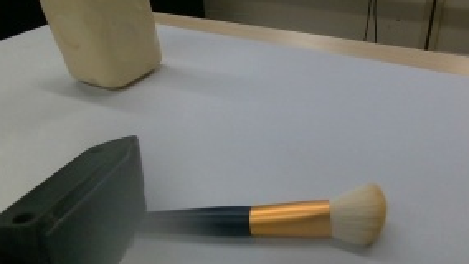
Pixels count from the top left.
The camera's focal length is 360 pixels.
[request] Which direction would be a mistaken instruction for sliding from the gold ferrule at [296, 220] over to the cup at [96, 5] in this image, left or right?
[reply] right
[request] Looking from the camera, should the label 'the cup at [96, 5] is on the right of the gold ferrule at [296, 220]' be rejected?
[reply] yes
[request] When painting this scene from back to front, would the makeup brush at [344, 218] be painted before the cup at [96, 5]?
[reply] no
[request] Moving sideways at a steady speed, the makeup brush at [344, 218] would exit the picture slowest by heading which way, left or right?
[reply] left
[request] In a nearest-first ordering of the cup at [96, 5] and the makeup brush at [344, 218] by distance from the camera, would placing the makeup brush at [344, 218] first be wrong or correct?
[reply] correct
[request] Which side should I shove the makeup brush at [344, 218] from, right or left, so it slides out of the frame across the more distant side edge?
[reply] right
